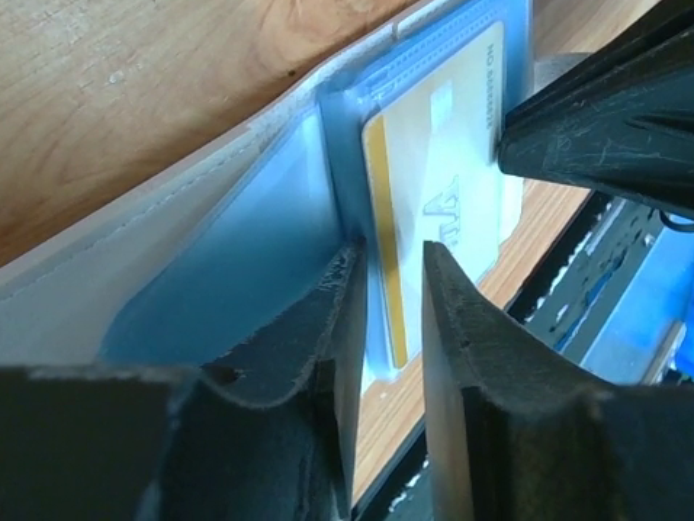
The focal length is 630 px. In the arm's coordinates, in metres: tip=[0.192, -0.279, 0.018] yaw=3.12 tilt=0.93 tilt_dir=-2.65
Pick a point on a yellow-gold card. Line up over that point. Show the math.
Yellow-gold card: at (429, 135)
Where the gripper would land: (386, 248)
Error right in the image ≈ 0.014 m
Error up in the image ≈ 0.024 m
Image right, in the arm's axes = (cos(yaw), sin(yaw)) = (cos(3.12), sin(3.12)) = (-1.000, 0.022)
Image up, in the arm's axes = (-sin(yaw), cos(yaw)) = (-0.022, -1.000)
Move = error right × image right + error up × image up = 0.014 × (-1.000, 0.022) + 0.024 × (-0.022, -1.000) = (-0.015, -0.024) m
Target = tip + move = (0.192, -0.279) + (-0.015, -0.024) = (0.177, -0.303) m
Length of the move = √((-0.015)² + (-0.024)²) = 0.028 m
Lined up before moving (within 0.02 m)? 0.028 ≥ 0.02, so no
